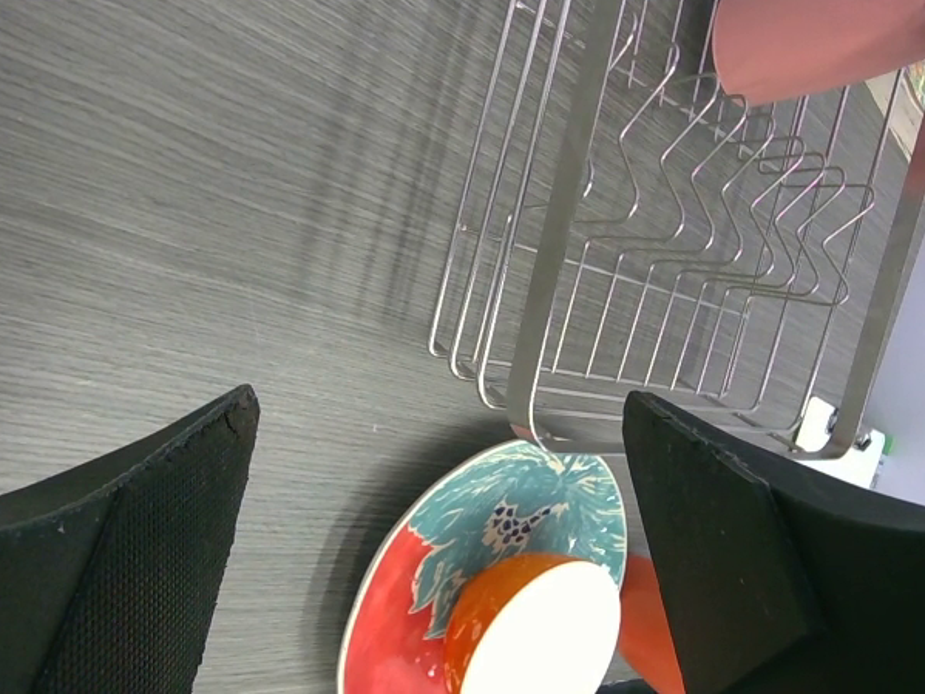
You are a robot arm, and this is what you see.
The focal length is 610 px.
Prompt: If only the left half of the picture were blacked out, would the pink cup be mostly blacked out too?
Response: No

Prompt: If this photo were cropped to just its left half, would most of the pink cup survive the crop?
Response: No

